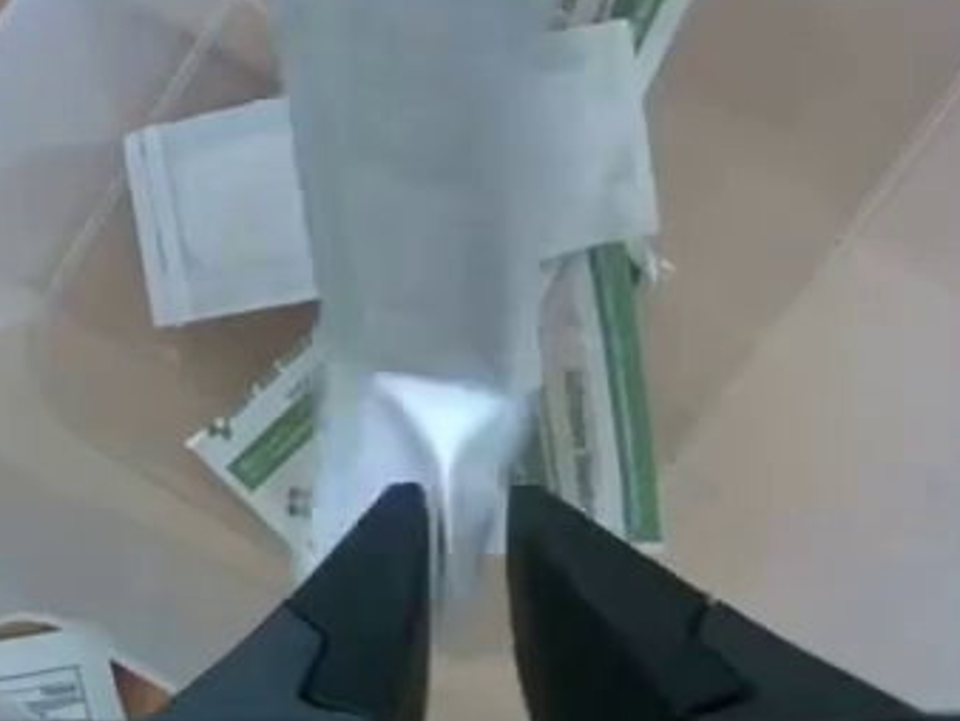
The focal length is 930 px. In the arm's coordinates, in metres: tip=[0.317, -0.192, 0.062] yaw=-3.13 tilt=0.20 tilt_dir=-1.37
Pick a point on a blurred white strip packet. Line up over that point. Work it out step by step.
Blurred white strip packet: pixel (404, 188)
Going straight down, the gripper lands at: (468, 416)
Gap right in the image ≈ -0.012 m
Gap up in the image ≈ 0.042 m
Image right, in the arm's axes = (cos(yaw), sin(yaw)) = (cos(-3.13), sin(-3.13)) = (-1.000, -0.012)
Image up, in the arm's axes = (-sin(yaw), cos(yaw)) = (0.012, -1.000)
Move = gap right × image right + gap up × image up = -0.012 × (-1.000, -0.012) + 0.042 × (0.012, -1.000) = (0.013, -0.042) m
Target = tip + move = (0.317, -0.192) + (0.013, -0.042) = (0.330, -0.234) m
Length of the move = √(0.013² + (-0.042)²) = 0.044 m
Lined up already (within 0.02 m)? 0.044 ≥ 0.02, so no
